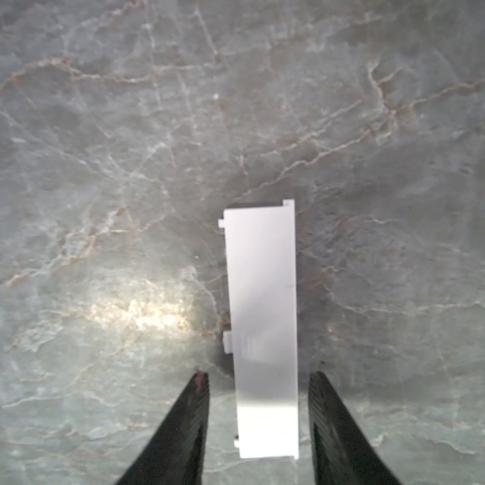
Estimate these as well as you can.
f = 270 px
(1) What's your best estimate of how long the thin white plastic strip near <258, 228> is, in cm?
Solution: 9.6 cm
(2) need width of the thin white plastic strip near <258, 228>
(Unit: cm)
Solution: 2.4 cm
